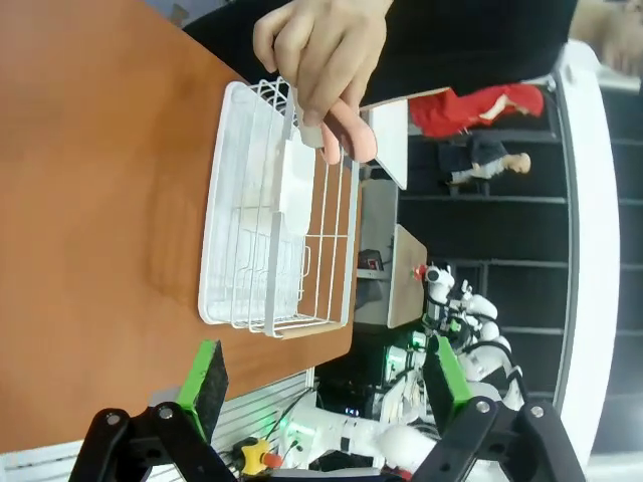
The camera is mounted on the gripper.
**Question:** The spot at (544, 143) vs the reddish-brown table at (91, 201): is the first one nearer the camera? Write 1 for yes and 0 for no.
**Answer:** 0

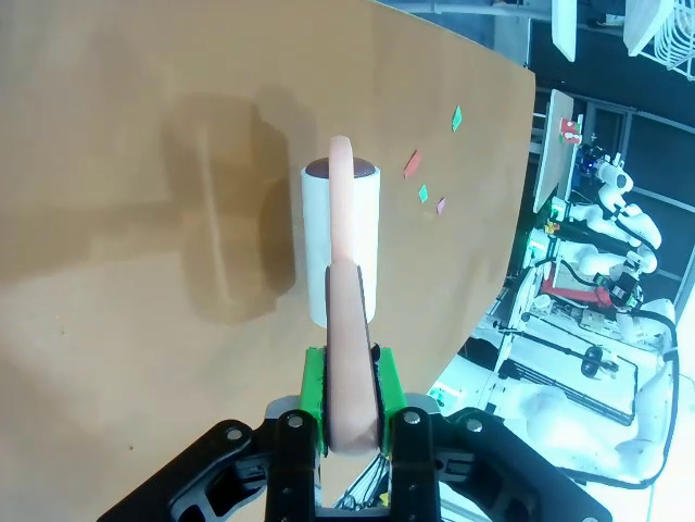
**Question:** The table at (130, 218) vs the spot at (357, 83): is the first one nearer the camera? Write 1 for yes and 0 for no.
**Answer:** 1

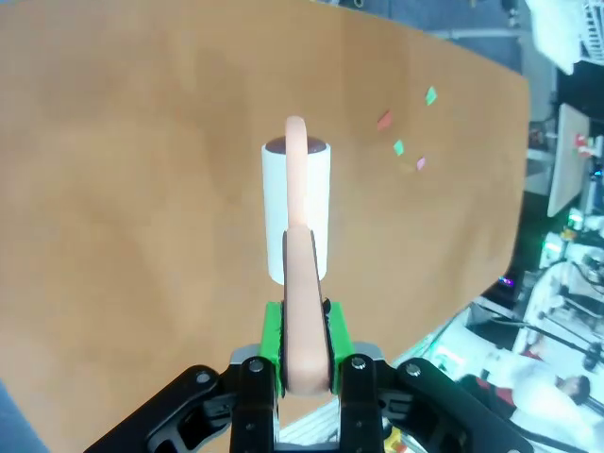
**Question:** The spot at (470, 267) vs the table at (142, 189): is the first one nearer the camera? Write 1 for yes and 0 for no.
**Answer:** 0

